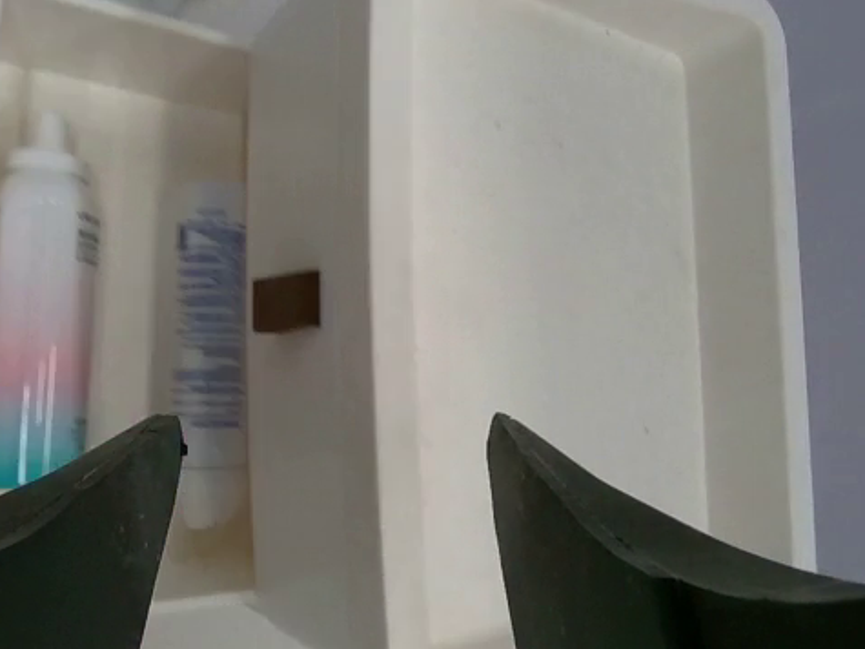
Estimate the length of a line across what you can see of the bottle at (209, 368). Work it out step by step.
True span ≈ 17.2 cm
Edge pixels: (208, 183), (211, 527)
Span in pixels = sqrt((211 - 208)^2 + (527 - 183)^2) = 344 px
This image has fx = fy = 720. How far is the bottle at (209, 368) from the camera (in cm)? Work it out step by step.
Distance = focal length * true span / span in pixels = 720 * 17.2 / 344 = 36.0 cm
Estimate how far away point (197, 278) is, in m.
0.343
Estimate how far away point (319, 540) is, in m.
0.246
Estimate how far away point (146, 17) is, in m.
0.289
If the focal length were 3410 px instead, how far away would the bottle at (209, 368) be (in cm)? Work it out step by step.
Distance = focal length * true span / span in pixels = 3410 * 17.2 / 344 = 170.5 cm
